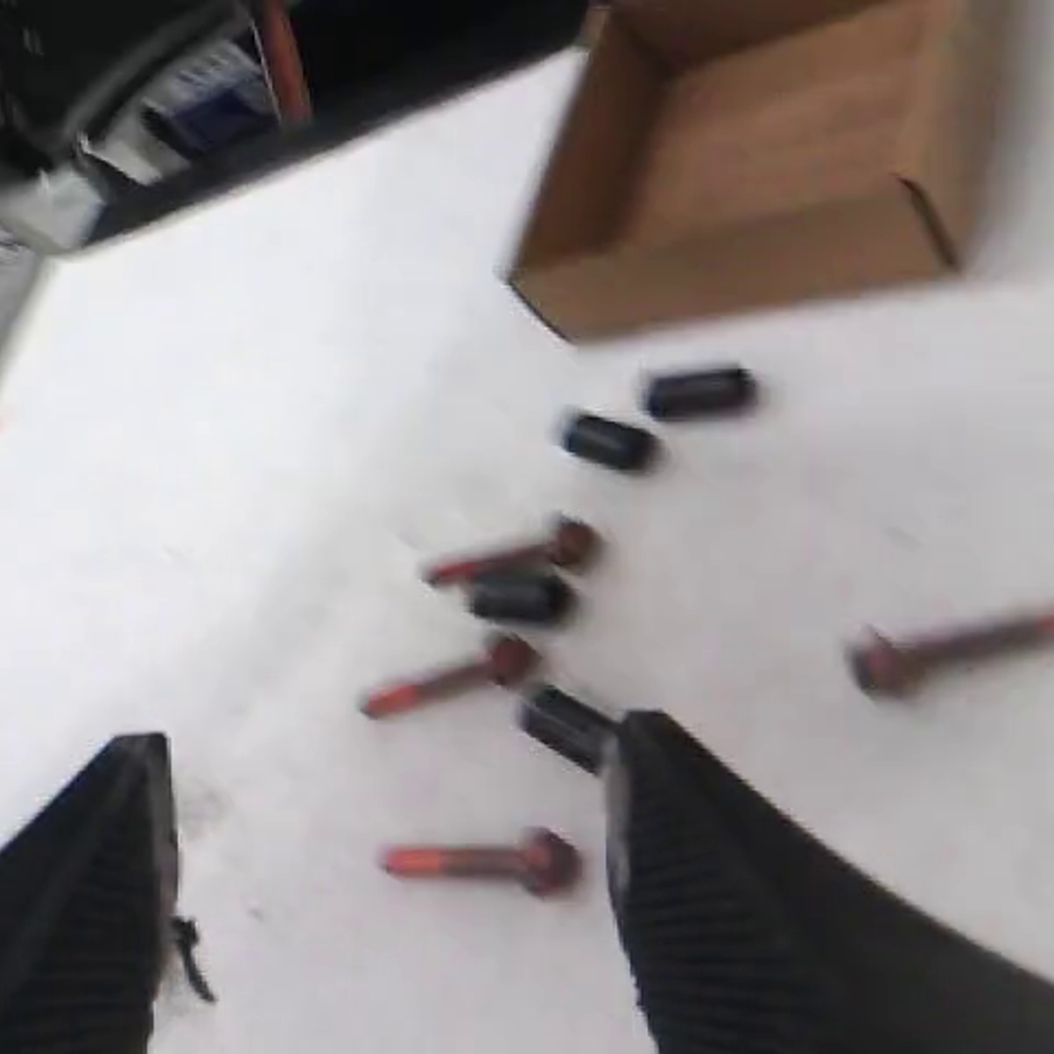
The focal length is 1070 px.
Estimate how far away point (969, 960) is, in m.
0.072
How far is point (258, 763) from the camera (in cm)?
52.0
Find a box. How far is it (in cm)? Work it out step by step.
Pixel: (760, 152)
Edge pixels: (545, 170), (982, 170)
Span in pixels = 982 − 545 = 437 px
Real span ≈ 18.2 cm
Depth = focal length × real span / span in pixels = 1070 × 18.2 / 437 = 44.6 cm
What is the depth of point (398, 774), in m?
0.451
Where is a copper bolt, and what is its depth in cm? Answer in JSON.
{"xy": [547, 866], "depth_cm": 36.7}
